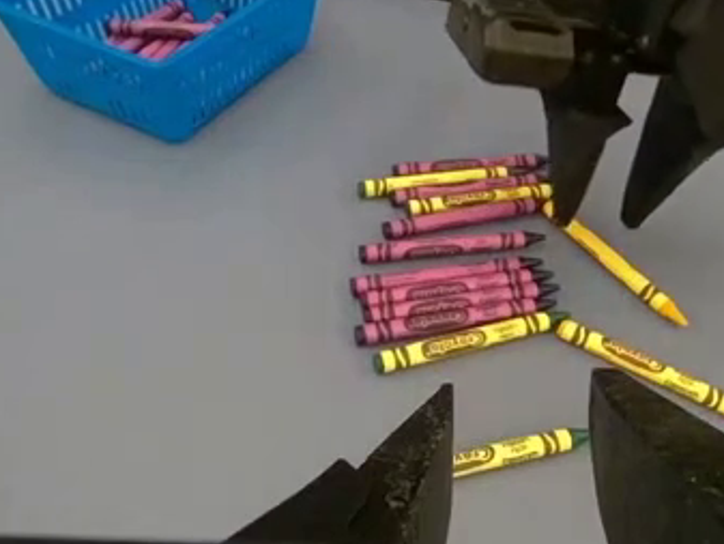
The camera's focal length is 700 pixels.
> Depth estimate for the spot at (203, 306), please. In centimeters, please.
30.3
> Tell me if the spot at (31, 63) is nearer to the camera than 24 cm. Write 1 for yes and 0 for no.
0
> How far into the scene is the spot at (175, 127), counting from the camera? In centimeters, please.
36.0
